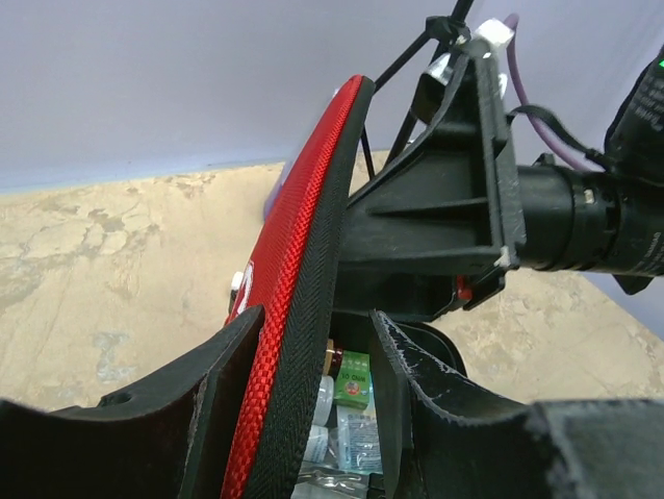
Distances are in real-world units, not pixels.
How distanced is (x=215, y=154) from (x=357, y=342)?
413 millimetres

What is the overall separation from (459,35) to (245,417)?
52.4 cm

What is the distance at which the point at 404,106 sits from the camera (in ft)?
2.863

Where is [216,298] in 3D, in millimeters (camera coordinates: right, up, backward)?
(-132, -56, -467)

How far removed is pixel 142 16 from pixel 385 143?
55.3cm

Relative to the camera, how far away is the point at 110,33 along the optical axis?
0.477m

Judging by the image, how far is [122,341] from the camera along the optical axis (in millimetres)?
397

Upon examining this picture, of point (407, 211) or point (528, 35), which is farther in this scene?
point (528, 35)

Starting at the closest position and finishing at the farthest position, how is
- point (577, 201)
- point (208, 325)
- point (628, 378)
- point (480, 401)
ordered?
point (480, 401) → point (577, 201) → point (208, 325) → point (628, 378)

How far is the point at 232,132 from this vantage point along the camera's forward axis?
665 millimetres

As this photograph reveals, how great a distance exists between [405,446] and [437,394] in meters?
0.018

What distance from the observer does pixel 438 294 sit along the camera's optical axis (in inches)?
8.95

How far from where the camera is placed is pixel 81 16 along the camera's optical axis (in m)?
0.452

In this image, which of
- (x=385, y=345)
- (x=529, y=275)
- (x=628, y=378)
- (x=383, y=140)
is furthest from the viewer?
(x=383, y=140)

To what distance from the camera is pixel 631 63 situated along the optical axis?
642 mm

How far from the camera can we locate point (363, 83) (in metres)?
0.199

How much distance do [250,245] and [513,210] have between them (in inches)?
16.97

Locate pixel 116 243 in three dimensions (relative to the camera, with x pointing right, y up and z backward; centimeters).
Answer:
(-25.6, 0.7, -48.2)

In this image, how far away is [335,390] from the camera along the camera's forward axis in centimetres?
39.9

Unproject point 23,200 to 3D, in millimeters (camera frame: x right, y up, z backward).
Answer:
(-369, 59, -487)

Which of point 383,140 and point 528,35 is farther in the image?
point 383,140

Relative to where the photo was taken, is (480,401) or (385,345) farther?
(385,345)

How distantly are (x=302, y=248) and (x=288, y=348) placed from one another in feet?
0.117
